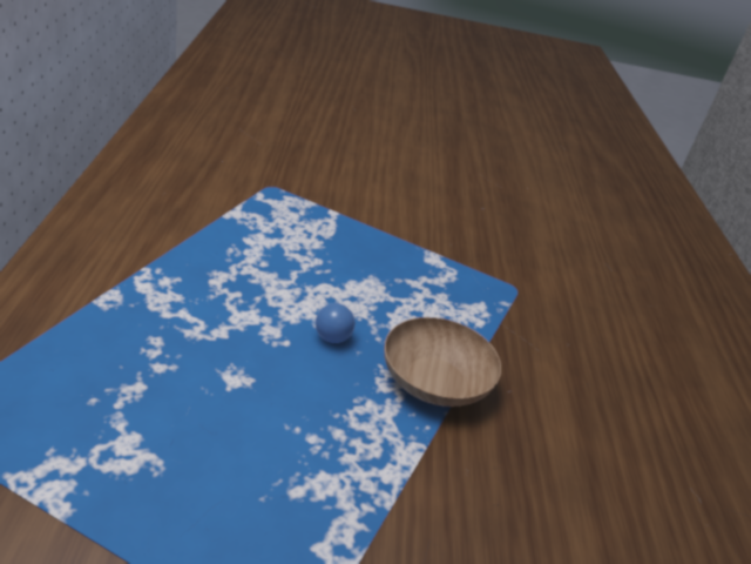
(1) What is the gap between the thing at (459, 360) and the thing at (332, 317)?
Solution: 0.036 m.
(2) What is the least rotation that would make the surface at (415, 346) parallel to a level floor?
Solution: 34 deg.
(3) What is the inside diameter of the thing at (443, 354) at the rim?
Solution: 0.111 m.
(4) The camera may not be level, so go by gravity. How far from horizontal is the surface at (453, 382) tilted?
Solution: 0 deg.
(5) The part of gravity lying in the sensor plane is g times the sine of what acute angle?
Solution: 55 deg.
